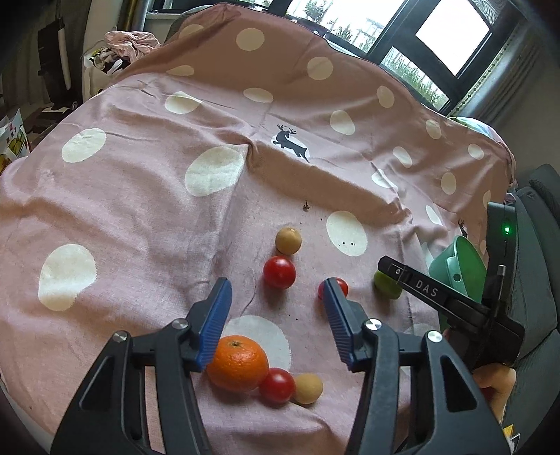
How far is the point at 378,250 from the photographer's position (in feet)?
0.928

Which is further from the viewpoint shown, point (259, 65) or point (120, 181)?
point (259, 65)

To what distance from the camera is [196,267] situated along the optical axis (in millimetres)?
147

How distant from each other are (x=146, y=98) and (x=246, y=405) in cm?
43.5

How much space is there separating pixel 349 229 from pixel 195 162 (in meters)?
0.214

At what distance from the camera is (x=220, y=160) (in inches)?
8.82

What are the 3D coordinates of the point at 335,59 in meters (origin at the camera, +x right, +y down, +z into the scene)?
(0.141, -0.436, 0.413)

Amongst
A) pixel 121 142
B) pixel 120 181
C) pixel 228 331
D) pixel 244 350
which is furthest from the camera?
pixel 121 142

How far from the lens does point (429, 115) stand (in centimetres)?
49.6

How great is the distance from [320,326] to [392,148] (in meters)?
0.495

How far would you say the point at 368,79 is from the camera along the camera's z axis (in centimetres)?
44.3

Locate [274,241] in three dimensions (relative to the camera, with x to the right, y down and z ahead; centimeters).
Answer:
(-0.6, 1.3, 22.5)

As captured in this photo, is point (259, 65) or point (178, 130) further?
point (259, 65)

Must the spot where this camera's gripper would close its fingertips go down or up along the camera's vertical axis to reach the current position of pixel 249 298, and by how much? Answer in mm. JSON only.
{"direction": "down", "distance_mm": 25}

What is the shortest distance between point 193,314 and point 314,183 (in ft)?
0.763

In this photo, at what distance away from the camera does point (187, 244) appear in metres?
0.162

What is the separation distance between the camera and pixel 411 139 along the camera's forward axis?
1.649 feet

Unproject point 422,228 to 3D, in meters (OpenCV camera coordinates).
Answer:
(0.247, -0.001, 0.315)

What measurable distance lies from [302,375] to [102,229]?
0.711 ft

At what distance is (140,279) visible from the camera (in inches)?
5.54

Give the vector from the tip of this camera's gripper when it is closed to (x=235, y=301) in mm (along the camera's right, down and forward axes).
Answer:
(-39, 27, 42)

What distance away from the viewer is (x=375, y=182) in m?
0.371

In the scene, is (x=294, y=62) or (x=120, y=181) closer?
(x=120, y=181)

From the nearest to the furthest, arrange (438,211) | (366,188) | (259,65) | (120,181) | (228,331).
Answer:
(228,331), (120,181), (366,188), (259,65), (438,211)

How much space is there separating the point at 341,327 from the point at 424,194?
1.839 ft

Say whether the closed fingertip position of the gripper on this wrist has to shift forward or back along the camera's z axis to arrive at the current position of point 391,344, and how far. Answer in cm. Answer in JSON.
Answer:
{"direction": "back", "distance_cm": 6.8}

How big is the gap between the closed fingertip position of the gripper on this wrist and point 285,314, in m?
0.069
